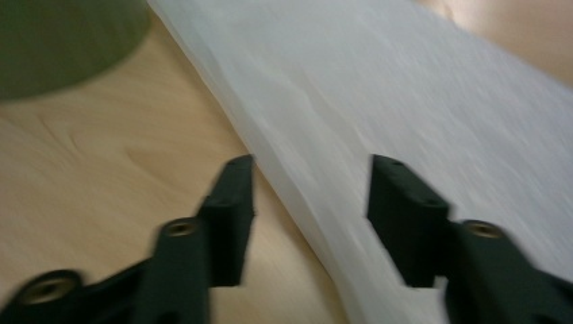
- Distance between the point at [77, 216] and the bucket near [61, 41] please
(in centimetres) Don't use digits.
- eleven centimetres
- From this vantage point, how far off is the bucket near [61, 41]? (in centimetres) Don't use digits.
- eighteen centimetres
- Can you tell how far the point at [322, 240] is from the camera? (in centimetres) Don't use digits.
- twelve centimetres
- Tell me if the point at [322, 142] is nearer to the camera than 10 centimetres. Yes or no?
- no
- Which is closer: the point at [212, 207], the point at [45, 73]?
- the point at [212, 207]
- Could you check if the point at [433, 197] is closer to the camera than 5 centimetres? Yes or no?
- no
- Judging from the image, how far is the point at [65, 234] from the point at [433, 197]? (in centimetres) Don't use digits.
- fifteen centimetres
